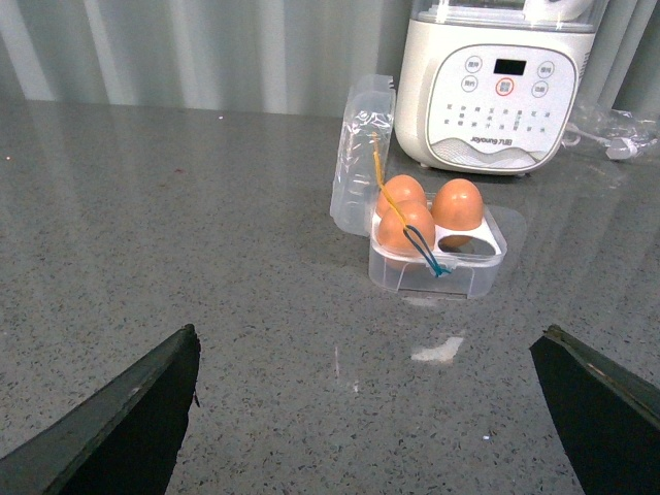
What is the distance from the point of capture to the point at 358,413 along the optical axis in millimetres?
223

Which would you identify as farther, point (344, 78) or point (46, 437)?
point (344, 78)

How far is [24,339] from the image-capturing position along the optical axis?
0.842 ft

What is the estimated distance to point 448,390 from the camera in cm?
23.8

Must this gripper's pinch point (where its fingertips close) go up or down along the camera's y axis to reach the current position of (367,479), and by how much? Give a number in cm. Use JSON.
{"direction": "down", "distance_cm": 8.5}

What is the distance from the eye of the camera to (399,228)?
0.957 ft

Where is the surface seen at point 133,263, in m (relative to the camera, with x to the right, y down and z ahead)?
(-0.157, 0.008, 0.329)

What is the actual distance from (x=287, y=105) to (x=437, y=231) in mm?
512

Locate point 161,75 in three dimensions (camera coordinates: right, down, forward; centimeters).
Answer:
(-29.6, -31.4, 72.1)

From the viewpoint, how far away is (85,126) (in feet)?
2.087

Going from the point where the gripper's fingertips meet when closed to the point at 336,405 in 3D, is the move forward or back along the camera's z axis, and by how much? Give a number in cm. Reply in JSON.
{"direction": "forward", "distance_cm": 12.4}

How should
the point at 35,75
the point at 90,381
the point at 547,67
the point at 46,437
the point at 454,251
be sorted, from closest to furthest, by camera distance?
the point at 46,437 → the point at 90,381 → the point at 454,251 → the point at 547,67 → the point at 35,75

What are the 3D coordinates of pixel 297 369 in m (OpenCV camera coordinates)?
(-0.019, 0.069, 0.246)

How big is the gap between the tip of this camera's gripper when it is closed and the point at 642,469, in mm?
57

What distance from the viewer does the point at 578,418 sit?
0.282ft

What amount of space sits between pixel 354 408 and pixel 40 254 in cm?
28.7

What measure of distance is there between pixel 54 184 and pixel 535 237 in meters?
0.512

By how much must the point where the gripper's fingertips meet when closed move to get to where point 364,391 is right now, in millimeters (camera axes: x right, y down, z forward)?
(11, 57, 133)

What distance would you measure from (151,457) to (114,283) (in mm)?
263

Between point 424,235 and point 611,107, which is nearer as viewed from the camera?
point 424,235

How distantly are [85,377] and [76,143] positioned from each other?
17.73 inches

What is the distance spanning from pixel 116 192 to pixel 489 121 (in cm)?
41.6

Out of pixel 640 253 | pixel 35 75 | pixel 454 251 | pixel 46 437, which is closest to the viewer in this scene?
pixel 46 437

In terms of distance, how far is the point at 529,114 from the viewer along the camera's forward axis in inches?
17.71

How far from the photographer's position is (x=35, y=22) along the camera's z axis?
0.682m

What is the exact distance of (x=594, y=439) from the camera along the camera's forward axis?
0.268ft

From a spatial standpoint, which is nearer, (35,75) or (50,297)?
(50,297)
